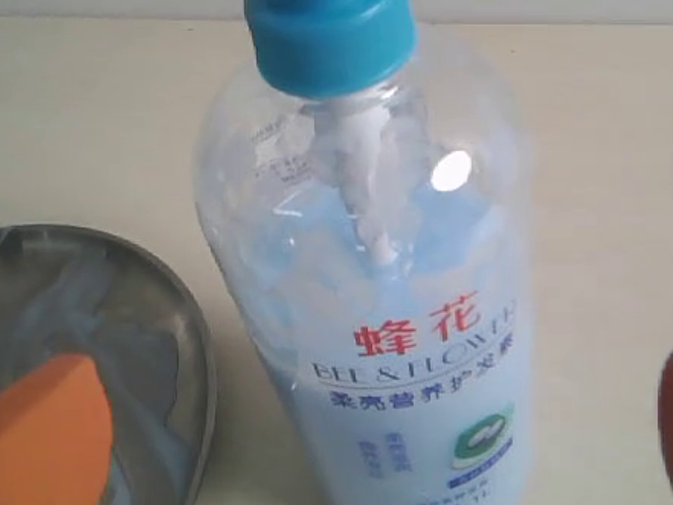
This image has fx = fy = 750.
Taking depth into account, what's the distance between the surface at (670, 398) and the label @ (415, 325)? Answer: about 7.8 centimeters
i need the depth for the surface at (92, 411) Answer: about 10.5 centimeters
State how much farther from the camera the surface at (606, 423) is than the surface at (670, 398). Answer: about 20.2 centimeters
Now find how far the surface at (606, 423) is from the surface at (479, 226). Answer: about 16.8 centimeters
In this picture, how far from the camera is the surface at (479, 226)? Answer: about 17.3 centimeters
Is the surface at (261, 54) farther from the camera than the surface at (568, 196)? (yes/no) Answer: no
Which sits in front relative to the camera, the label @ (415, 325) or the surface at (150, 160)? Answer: the label @ (415, 325)
